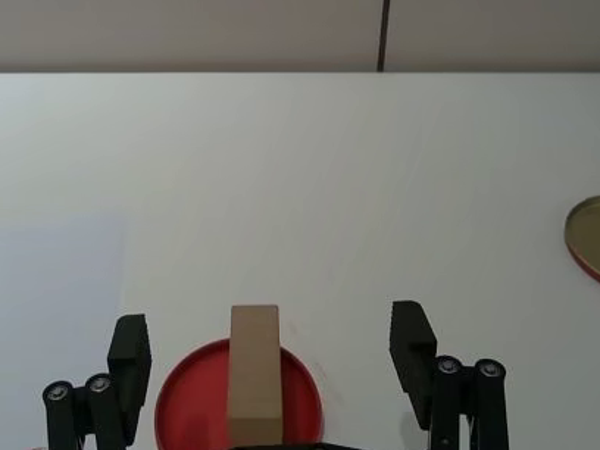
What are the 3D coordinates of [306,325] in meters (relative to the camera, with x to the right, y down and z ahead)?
(0.003, 0.045, 0.269)

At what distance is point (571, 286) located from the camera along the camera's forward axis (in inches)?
11.22

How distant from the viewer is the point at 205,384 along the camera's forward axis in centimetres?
23.6

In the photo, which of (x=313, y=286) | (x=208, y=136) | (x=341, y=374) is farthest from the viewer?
(x=208, y=136)

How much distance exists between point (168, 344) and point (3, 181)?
15.8 centimetres

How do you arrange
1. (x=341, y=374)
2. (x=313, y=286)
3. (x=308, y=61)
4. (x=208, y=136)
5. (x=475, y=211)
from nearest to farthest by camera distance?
(x=341, y=374) < (x=313, y=286) < (x=475, y=211) < (x=208, y=136) < (x=308, y=61)

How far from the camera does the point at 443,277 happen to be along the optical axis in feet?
0.95

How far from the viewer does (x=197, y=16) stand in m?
0.38

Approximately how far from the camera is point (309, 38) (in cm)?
39.4

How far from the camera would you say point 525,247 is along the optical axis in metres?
0.30

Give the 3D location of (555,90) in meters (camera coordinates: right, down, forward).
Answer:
(0.169, -0.090, 0.391)

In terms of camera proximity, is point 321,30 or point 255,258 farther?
point 321,30

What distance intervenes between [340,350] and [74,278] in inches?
5.34

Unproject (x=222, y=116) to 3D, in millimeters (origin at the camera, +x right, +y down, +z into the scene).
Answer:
(-51, -71, 372)

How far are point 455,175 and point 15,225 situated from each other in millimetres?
249

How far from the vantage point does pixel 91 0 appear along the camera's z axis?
1.222 ft

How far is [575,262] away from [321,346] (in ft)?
0.44

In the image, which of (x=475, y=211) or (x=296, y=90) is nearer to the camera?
(x=475, y=211)

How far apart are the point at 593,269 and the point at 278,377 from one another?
6.62 inches

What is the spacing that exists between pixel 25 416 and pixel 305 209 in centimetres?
16.7

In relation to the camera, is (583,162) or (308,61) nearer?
(583,162)

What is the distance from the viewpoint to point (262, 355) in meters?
0.20

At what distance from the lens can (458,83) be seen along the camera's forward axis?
396mm
